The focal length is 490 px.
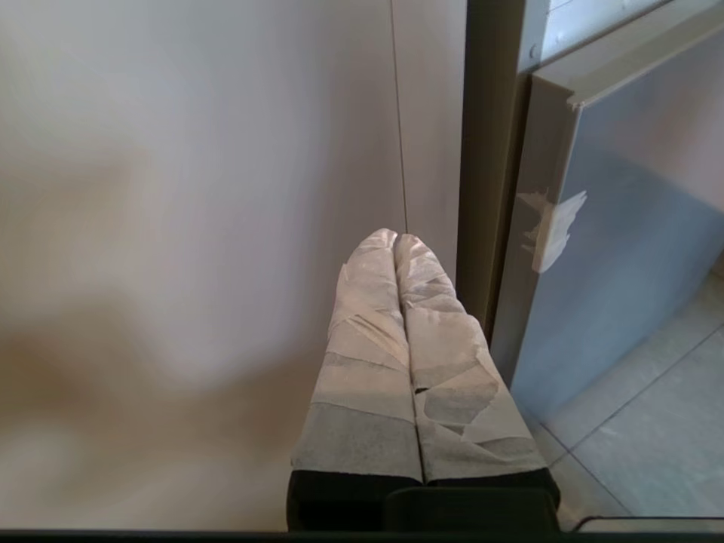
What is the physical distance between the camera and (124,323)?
14.01 inches

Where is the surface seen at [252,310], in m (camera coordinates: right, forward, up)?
(-0.099, 0.427, -0.034)

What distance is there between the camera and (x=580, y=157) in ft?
1.372

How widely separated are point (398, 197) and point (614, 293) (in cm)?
42.8

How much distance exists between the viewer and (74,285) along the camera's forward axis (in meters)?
0.314

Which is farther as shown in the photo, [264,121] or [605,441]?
[605,441]

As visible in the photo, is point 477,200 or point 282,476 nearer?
point 477,200

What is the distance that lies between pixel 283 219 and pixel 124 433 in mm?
241

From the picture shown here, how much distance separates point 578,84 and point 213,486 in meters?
0.560

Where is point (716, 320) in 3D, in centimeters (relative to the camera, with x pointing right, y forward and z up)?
(76.7, 109.8, -10.8)

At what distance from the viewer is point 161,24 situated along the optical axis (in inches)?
9.95

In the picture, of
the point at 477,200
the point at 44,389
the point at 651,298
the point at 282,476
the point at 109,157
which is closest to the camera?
the point at 109,157

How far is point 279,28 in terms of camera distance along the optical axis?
0.290 m

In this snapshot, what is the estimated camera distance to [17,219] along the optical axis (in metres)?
0.269

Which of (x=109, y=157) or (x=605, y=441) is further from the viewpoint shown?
(x=605, y=441)

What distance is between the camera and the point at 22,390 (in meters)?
0.339

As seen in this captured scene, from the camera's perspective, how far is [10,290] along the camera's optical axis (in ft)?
0.953

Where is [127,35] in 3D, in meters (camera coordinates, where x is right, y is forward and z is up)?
(-0.120, 0.247, 0.120)

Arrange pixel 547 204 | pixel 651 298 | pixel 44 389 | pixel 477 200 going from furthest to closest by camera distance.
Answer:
pixel 651 298 → pixel 477 200 → pixel 547 204 → pixel 44 389

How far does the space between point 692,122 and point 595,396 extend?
2.201 feet

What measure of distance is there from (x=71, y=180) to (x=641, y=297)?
0.822m

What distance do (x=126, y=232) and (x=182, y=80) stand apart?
4.09 inches

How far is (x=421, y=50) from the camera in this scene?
0.360 metres
